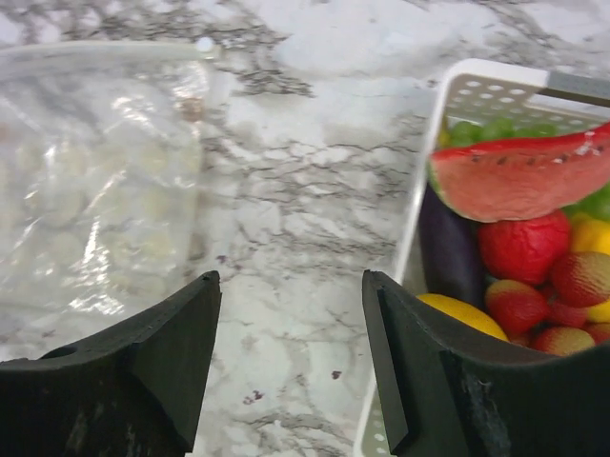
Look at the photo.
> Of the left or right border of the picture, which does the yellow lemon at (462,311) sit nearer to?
Right.
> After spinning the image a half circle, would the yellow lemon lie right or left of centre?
Left.
